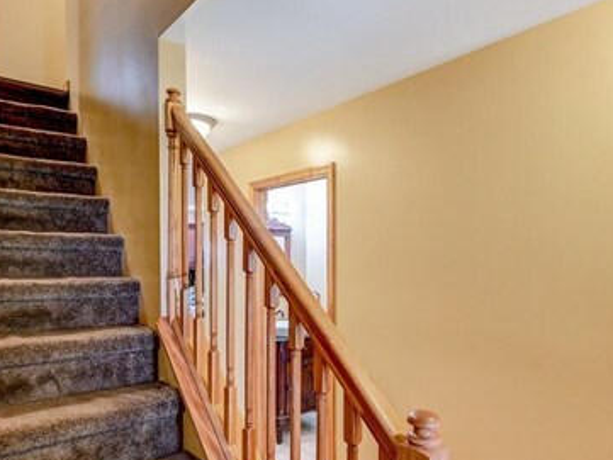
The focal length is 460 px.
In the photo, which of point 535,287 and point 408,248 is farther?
point 408,248

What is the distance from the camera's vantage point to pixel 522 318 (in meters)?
1.92

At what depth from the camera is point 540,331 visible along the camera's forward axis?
1.86 m

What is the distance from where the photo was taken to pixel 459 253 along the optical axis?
2144 millimetres

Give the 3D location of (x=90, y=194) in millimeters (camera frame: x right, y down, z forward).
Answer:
(-1067, -172, 2225)

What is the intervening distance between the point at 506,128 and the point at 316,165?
124 cm

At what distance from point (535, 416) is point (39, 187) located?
2353 millimetres

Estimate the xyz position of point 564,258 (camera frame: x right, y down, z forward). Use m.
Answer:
(0.97, 0.11, 1.80)

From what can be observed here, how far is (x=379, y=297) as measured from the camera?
252cm

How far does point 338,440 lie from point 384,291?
101 centimetres

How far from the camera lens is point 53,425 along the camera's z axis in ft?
3.93

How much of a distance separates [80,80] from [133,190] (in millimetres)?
1097

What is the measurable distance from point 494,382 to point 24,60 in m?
3.72

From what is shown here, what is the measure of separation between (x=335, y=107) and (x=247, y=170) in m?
1.06

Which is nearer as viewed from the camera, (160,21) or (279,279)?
(279,279)

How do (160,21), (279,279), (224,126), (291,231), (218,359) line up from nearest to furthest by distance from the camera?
(279,279) → (218,359) → (160,21) → (224,126) → (291,231)

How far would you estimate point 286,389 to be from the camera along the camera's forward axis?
3.80m

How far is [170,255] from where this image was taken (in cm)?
165

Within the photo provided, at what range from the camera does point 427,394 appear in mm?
2250

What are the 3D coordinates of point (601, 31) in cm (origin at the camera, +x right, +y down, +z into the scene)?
(104, -70, 174)

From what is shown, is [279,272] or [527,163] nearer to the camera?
[279,272]

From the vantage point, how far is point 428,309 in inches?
89.1

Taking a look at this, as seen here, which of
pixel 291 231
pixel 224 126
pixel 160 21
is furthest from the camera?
pixel 291 231
